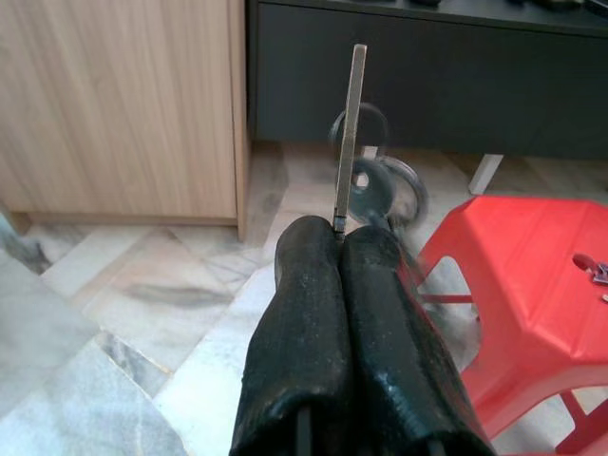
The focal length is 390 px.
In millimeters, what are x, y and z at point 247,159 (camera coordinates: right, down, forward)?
(-153, -177, 983)

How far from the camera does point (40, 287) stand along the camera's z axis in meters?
0.862

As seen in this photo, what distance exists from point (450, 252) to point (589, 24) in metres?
0.727

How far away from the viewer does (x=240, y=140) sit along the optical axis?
0.802 metres

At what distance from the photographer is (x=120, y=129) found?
0.766 meters

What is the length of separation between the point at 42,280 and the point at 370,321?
1025 millimetres

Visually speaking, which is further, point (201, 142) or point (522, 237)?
point (201, 142)

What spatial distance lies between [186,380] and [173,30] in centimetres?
64.3

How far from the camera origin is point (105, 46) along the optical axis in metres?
0.651

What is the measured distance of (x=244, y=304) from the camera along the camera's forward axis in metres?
0.888

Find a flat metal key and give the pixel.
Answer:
(352, 121)

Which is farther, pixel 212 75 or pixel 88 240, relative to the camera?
pixel 88 240

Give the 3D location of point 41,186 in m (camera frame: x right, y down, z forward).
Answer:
(-0.595, -0.093, 0.853)

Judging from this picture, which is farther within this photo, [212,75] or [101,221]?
[101,221]

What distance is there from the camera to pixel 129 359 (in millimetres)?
773

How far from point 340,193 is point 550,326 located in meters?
0.410

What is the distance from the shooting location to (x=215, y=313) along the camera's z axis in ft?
2.838

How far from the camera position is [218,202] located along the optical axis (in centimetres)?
91.8
